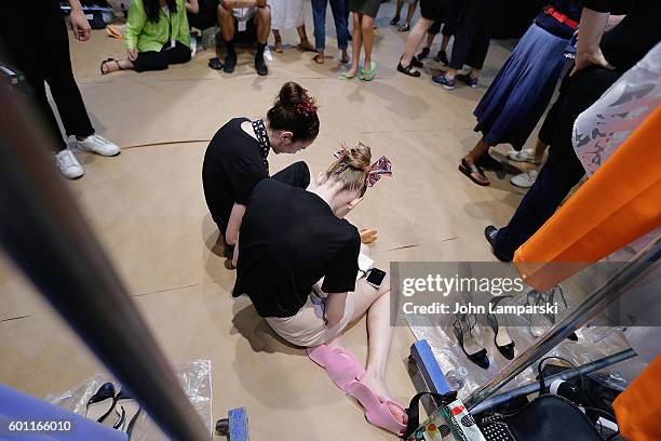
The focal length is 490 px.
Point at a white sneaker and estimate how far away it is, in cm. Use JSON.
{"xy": [98, 145], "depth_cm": 253.0}
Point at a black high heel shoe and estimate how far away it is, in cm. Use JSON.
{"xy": [496, 329], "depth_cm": 191.0}
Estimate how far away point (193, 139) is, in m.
2.774
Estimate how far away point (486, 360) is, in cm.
182.9
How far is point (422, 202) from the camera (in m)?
2.586
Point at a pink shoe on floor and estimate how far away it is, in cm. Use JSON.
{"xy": [377, 408], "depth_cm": 161.0}
